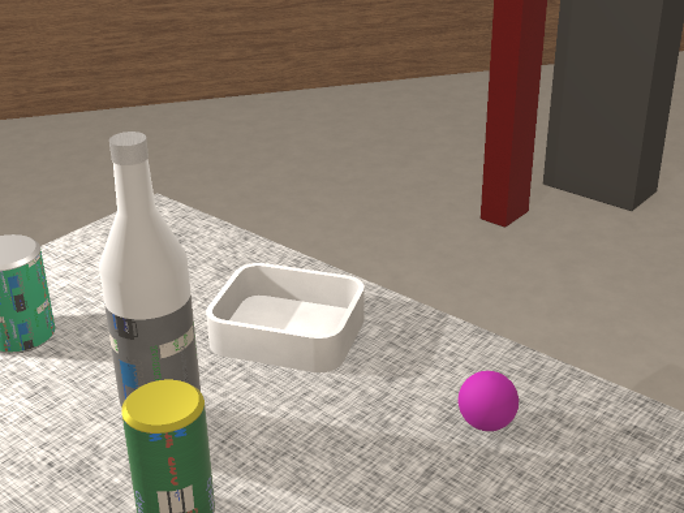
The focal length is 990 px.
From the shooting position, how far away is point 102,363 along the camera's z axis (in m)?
1.043

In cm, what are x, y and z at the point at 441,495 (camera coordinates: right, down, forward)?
(8.6, 20.9, 86.9)

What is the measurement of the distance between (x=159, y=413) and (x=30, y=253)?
1.094 ft

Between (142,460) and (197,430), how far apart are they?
49 millimetres

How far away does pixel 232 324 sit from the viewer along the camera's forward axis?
40.44 inches

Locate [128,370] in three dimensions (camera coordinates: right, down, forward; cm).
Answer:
(-19.0, 10.1, 87.6)

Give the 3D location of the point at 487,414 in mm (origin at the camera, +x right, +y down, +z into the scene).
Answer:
(134, 145, 910)

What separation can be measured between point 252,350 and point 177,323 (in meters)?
0.186

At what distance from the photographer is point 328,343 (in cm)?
100.9

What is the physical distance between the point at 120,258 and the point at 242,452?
0.735 feet

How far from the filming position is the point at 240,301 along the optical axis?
1133mm

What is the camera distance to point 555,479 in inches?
34.82

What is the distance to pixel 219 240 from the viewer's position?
1275mm

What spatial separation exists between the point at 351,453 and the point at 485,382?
14.1 cm

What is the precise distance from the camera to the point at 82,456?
917 millimetres

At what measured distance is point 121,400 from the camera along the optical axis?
90.7 cm

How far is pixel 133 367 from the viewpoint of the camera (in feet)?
2.859

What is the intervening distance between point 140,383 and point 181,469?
11.9 centimetres
